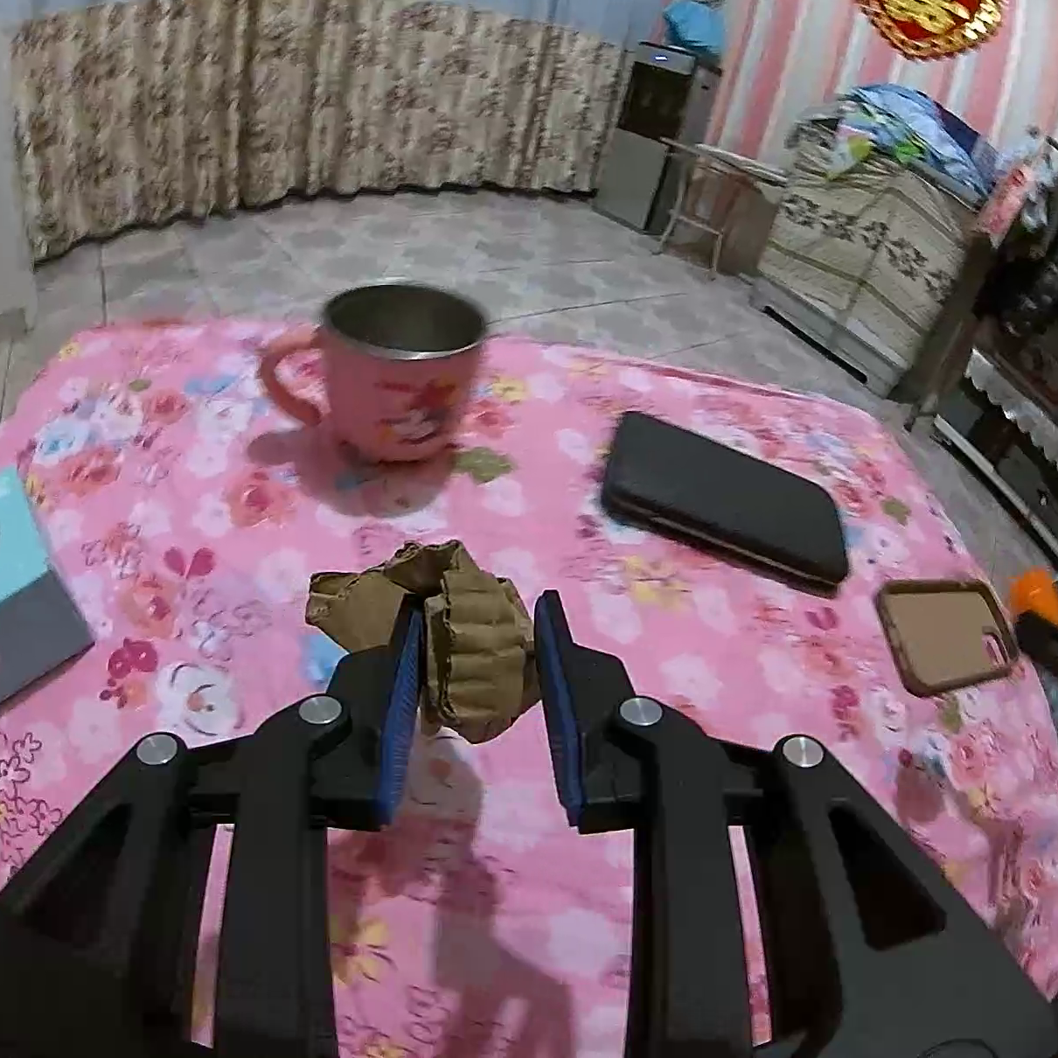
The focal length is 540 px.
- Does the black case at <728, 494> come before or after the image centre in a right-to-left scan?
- Before.
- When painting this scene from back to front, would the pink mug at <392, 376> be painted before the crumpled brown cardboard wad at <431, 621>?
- Yes.
